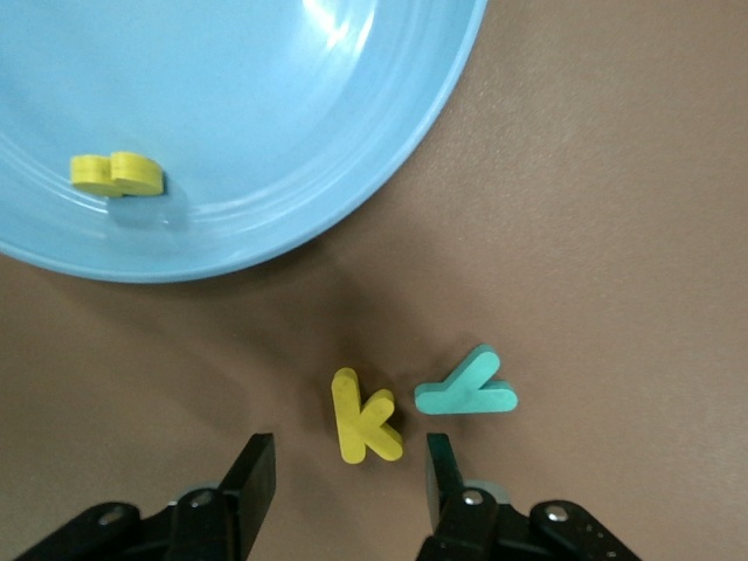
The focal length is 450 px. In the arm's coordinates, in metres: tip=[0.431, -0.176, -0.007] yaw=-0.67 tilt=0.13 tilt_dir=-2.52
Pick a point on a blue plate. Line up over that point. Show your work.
Blue plate: at (276, 110)
Going straight down, the gripper lands at: (349, 456)
Offset right in the image ~ -0.018 m
Offset up in the image ~ 0.120 m
Image right, in the arm's axes = (cos(yaw), sin(yaw)) = (cos(-0.67), sin(-0.67)) = (0.784, -0.621)
Image up, in the arm's axes = (-sin(yaw), cos(yaw)) = (0.621, 0.784)
Move = offset right * image right + offset up * image up = -0.018 * (0.784, -0.621) + 0.120 * (0.621, 0.784) = (0.060, 0.105) m
New position = tip + move = (0.431, -0.176) + (0.060, 0.105) = (0.491, -0.071) m
Distance to move = sqrt(0.060**2 + 0.105**2) = 0.121 m
Lined up already (within 0.02 m)? 0.121 >= 0.02, so no
